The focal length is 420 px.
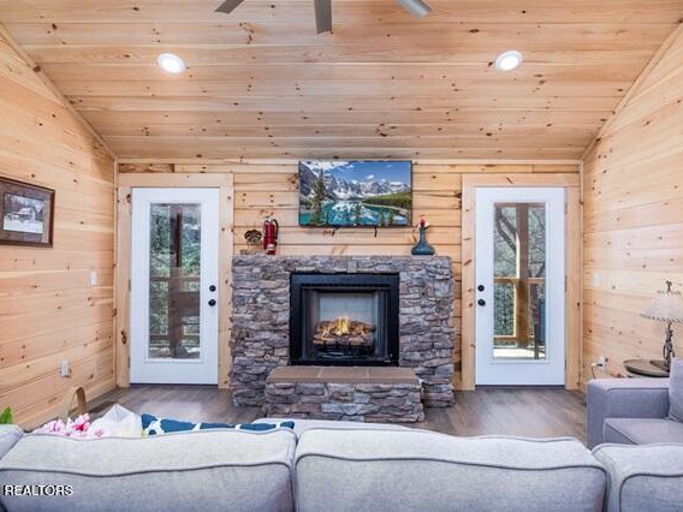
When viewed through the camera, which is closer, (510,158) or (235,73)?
(235,73)

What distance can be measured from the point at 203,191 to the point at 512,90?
2.99 metres

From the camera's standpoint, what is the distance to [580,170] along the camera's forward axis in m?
4.10

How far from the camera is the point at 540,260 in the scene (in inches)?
162

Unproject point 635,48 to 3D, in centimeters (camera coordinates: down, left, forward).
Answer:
(-149, -211, 296)

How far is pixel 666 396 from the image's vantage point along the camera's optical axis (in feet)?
7.07

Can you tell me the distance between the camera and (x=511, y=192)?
4.14 metres

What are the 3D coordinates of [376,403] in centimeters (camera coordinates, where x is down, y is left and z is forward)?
(116, -28, 330)

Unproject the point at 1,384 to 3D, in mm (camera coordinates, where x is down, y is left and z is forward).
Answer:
(869, 2299, 2906)

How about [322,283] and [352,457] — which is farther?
[322,283]

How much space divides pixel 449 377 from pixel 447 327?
17.3 inches

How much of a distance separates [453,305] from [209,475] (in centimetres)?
347

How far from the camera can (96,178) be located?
3974 millimetres

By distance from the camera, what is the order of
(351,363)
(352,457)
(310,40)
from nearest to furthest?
(352,457)
(310,40)
(351,363)

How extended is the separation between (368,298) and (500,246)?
1.41 metres

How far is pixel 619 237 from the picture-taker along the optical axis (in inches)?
136

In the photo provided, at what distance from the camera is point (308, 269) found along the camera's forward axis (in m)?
3.85

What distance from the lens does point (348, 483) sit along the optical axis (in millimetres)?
890

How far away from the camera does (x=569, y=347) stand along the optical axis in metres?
4.09

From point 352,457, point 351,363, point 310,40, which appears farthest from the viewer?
point 351,363

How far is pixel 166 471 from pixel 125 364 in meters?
3.82

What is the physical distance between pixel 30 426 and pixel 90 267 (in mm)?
1367
